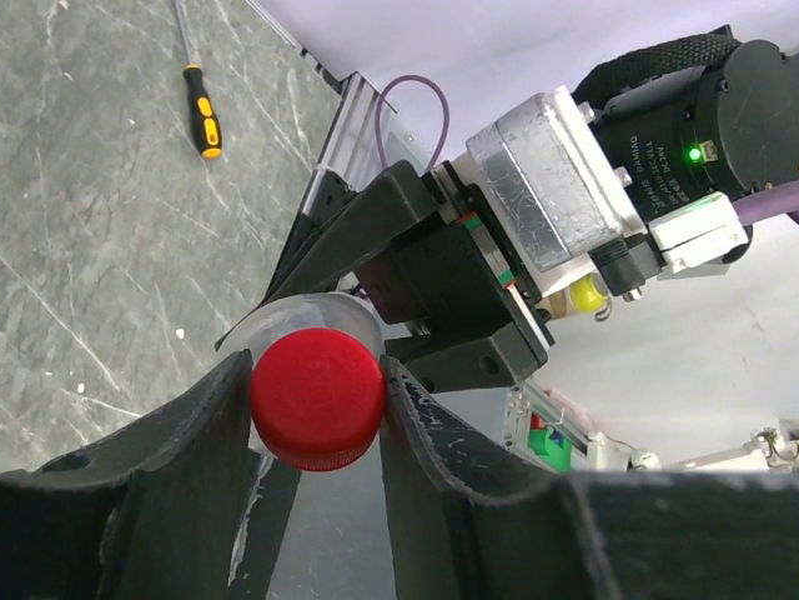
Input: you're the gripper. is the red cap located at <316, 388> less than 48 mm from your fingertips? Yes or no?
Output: yes
